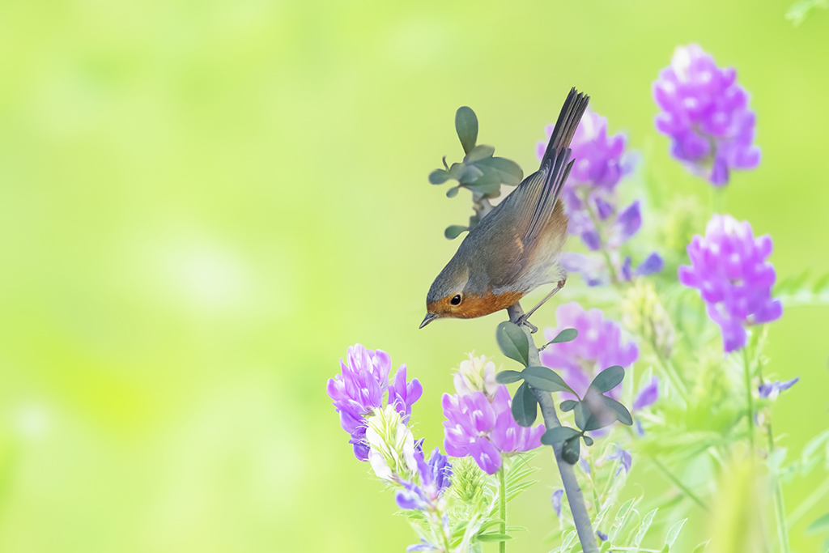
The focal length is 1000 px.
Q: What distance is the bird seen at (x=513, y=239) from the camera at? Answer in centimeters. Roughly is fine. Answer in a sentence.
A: In camera coordinates, the bird seen at (x=513, y=239) has a depth of 42cm.
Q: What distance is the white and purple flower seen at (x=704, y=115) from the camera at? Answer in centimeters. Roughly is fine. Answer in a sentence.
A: In camera coordinates, the white and purple flower seen at (x=704, y=115) has a depth of 49cm.
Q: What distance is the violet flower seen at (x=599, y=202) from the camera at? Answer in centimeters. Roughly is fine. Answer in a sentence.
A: In camera coordinates, the violet flower seen at (x=599, y=202) has a depth of 49cm.
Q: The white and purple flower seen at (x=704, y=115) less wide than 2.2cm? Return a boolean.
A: False
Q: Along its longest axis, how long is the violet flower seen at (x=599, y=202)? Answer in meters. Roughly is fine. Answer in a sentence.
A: The span of the violet flower seen at (x=599, y=202) along its longest direction is 0.08m.
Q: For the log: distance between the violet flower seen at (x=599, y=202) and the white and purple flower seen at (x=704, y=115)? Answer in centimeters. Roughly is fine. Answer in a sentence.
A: As the crow flies, the violet flower seen at (x=599, y=202) to the white and purple flower seen at (x=704, y=115) is 7cm.
